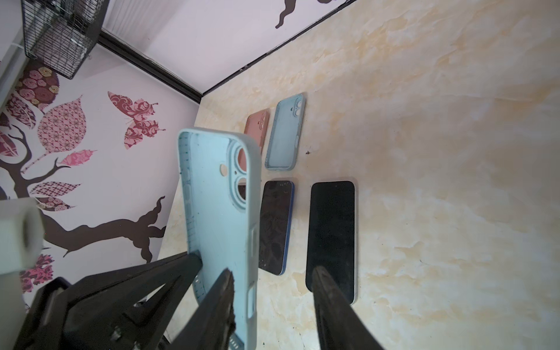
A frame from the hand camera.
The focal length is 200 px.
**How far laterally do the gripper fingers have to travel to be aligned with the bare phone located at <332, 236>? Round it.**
Right by 0.09 m.

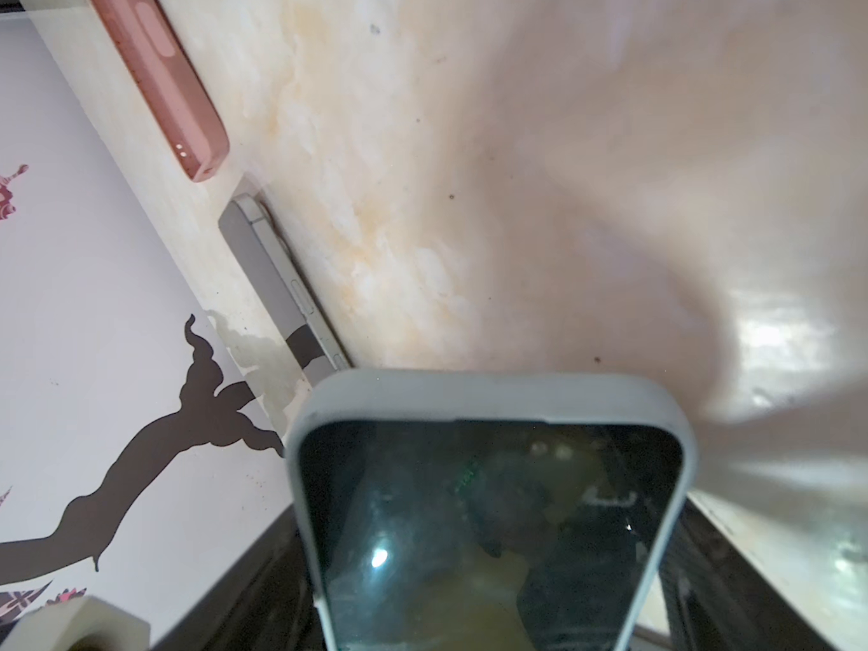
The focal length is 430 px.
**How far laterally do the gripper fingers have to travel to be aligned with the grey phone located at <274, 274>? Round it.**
Left by 0.11 m.

